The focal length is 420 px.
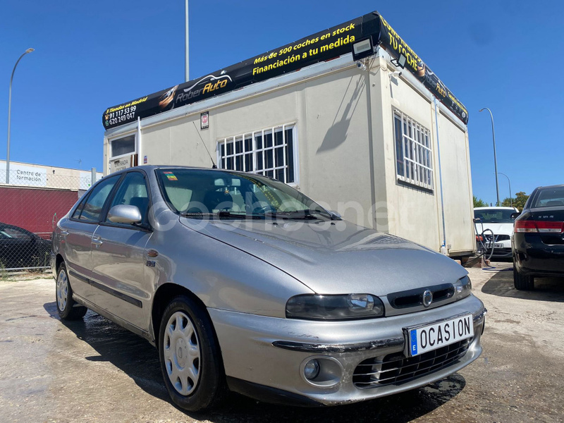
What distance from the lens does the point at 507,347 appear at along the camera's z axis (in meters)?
3.38

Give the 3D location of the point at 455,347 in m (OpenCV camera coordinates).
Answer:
(0.89, 0.70, 2.18)

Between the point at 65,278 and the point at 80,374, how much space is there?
151 cm

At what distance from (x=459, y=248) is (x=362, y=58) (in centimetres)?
482

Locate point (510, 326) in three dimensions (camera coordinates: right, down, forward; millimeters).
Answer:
(2183, 1093, 4043)

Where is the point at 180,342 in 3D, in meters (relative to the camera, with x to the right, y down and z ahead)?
(-0.54, 0.70, 2.27)

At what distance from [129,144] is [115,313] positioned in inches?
313

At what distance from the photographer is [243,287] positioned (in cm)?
197

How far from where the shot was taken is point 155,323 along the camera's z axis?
8.31 feet

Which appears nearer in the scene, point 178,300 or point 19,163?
point 178,300

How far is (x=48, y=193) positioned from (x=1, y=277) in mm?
2876

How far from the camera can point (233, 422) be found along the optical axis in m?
2.09

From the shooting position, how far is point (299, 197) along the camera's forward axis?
3582mm

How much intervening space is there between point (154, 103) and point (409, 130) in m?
5.63

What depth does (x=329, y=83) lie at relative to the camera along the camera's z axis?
269 inches

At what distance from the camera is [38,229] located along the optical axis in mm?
10047

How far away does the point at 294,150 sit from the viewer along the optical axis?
7289mm

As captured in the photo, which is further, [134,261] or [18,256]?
[18,256]

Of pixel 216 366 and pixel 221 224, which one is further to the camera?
pixel 221 224

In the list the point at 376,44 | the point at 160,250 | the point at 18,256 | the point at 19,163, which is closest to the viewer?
the point at 160,250

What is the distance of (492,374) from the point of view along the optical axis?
9.15 ft

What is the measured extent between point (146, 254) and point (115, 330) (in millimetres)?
1790

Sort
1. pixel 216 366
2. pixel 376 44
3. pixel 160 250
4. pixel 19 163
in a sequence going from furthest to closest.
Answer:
1. pixel 19 163
2. pixel 376 44
3. pixel 160 250
4. pixel 216 366
